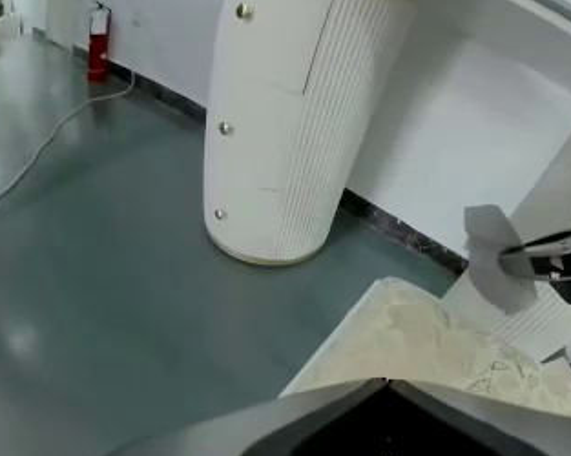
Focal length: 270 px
camera to pixel (416, 48) distance pls
=> ~69.7 centimetres.
Checking: how far is pixel (312, 418) from my camera right now?
=> ~7.5 centimetres.
Please tell me the depth of pixel (531, 185) as seen from the camera.
=> ~62.4 centimetres.
please estimate depth for pixel (186, 252)
=> ~82.7 centimetres.
Camera distance of pixel (318, 274)?
=> ~83.4 centimetres.
what depth is pixel (456, 48) at
=> ~62.4 centimetres.
Estimate how far from the lens pixel (150, 238) is.
=> ~84.7 centimetres.
